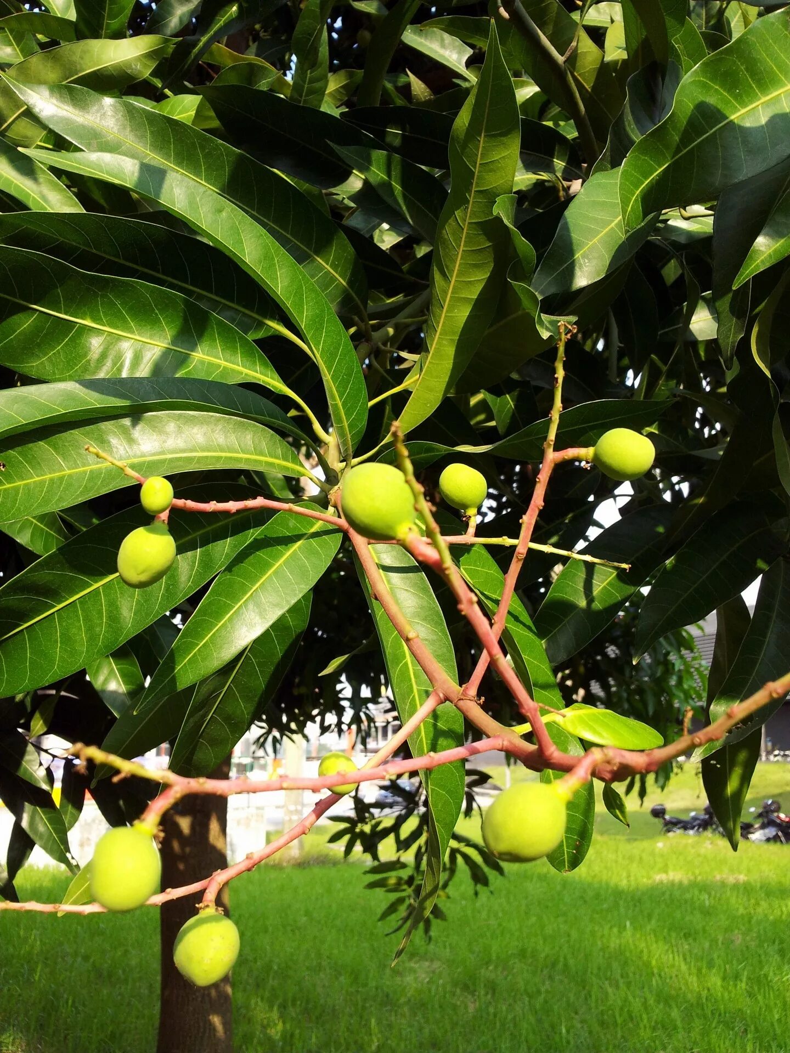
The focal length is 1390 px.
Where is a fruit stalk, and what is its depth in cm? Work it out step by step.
Position in the image: (531, 512)
Edges: (474, 692), (572, 329)
Span in pixels = √((572 − 474)² + (692 − 329)²) = 376 px
Actual span ≈ 15.5 cm
Distance = focal length × actual span / span in pixels = 1390 × 15.5 / 376 = 57.3 cm
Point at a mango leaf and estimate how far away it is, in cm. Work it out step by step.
Position in the image: (411, 702)
Edges: (398, 548), (405, 949)
Span in pixels = √((405 − 398)² + (949 − 548)²) = 401 px
Actual span ≈ 21.4 cm
Distance = focal length × actual span / span in pixels = 1390 × 21.4 / 401 = 74.2 cm
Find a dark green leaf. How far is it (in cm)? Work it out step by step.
Position in the image: (470, 234)
Edges: (413, 426), (492, 26)
Span in pixels = √((492 − 413)² + (426 − 26)²) = 408 px
Actual span ≈ 21.9 cm
Distance = focal length × actual span / span in pixels = 1390 × 21.9 / 408 = 74.6 cm
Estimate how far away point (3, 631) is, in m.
0.742
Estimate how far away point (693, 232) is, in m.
0.923
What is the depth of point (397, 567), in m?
0.796
